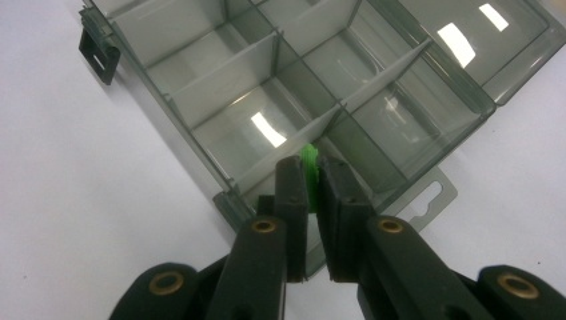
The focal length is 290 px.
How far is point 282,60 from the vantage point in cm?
15.6

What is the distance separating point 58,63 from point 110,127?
5.3 centimetres

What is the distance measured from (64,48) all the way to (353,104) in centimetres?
17.3

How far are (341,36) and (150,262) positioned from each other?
0.576ft

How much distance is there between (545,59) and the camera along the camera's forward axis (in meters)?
0.193

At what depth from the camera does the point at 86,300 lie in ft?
0.464

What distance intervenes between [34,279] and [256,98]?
0.482 feet

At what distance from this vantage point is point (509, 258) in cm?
16.6

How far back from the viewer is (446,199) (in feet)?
0.441

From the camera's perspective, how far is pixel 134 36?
0.147 metres

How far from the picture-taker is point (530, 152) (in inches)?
7.24

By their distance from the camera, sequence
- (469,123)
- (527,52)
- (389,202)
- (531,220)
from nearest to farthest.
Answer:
(389,202) < (469,123) < (531,220) < (527,52)

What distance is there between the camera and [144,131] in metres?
0.165

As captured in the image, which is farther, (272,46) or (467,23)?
(467,23)

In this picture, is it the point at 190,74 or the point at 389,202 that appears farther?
the point at 190,74

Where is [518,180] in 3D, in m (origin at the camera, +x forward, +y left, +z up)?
(0.179, -0.146, -0.013)

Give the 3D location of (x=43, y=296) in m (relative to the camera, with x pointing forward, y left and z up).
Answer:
(0.140, 0.116, -0.067)
